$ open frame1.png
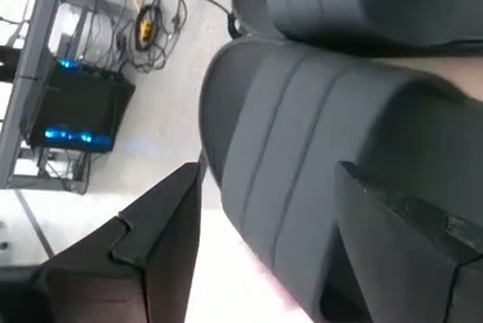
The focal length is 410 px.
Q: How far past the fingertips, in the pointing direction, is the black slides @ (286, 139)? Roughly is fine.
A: approximately 40 mm
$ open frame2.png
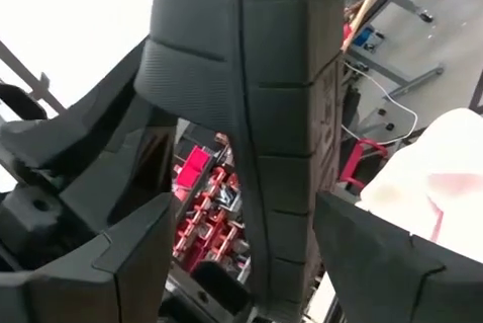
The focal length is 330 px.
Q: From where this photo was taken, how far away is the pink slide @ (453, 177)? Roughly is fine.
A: approximately 260 mm
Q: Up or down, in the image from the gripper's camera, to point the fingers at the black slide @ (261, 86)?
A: up
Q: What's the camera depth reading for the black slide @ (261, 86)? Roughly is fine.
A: approximately 101 mm
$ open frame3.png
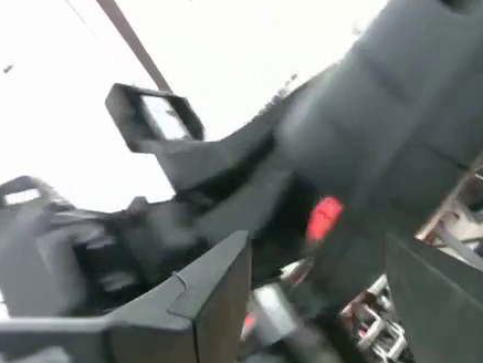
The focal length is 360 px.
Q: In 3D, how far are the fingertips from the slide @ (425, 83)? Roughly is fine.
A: approximately 57 mm
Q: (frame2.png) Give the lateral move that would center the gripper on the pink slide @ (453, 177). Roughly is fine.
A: 183 mm to the right
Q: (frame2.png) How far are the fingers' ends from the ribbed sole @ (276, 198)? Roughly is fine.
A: approximately 19 mm
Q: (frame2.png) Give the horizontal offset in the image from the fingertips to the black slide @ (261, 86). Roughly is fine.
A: 5 mm to the right
